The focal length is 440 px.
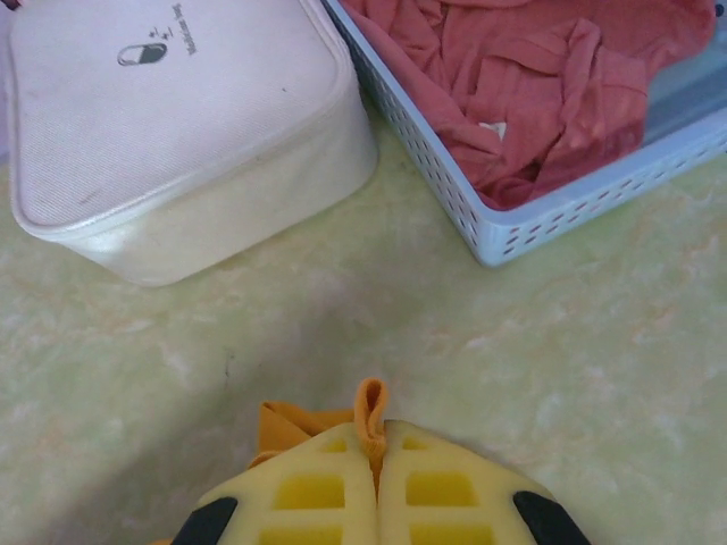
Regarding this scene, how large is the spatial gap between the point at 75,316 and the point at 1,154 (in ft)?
0.728

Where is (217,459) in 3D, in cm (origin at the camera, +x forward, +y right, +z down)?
(27.4, -9.3, 11.6)

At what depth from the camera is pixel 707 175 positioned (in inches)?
11.28

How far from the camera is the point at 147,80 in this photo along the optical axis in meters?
0.293

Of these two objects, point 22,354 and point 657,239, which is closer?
point 657,239

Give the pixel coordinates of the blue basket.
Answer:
(545, 221)

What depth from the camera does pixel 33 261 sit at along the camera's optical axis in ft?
1.209

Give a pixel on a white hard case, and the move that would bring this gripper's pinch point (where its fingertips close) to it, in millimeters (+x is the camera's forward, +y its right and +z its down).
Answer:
[170,114], offset (183, -125, -137)

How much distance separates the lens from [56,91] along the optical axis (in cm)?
30.7

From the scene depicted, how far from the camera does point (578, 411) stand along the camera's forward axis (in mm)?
247

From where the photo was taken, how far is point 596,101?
0.281m

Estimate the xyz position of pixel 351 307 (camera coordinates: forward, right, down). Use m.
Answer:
(0.298, -0.010, 0.023)

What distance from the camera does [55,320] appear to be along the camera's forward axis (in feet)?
1.117

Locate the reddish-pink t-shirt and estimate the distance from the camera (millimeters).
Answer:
[534,81], 319 millimeters

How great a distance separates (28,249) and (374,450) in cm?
42.0

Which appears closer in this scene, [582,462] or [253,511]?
[253,511]

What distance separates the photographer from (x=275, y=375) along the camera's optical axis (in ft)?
0.948

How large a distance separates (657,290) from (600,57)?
0.160 meters

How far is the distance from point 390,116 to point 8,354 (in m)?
0.342

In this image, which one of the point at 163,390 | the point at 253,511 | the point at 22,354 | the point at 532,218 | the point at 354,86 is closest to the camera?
the point at 253,511
